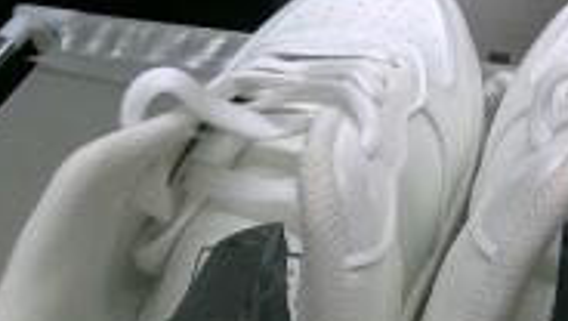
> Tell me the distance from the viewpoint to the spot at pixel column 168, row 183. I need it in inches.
6.9 inches
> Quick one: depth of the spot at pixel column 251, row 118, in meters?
0.171 meters
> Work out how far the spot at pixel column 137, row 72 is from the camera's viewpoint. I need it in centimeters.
34.6 centimeters
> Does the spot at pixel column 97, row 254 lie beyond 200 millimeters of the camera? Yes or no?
No
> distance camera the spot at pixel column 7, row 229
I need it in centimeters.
28.8 centimeters
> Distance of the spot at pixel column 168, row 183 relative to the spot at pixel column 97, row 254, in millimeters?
30 millimeters
